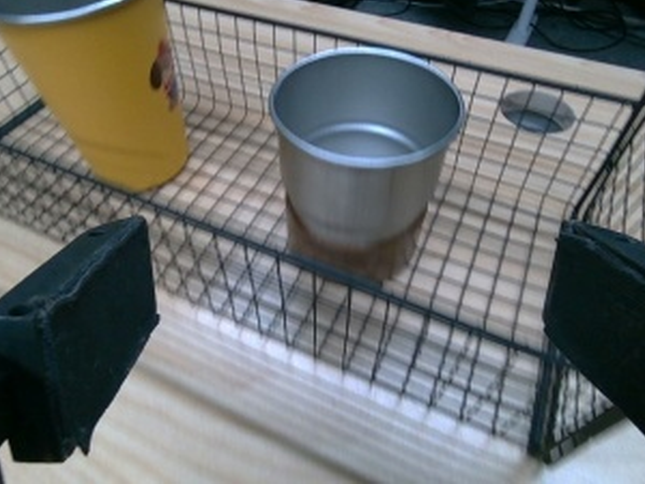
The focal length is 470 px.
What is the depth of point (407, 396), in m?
0.198
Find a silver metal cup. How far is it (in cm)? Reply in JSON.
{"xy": [368, 106], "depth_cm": 23.3}
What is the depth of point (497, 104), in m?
0.329
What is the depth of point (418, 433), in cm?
18.8
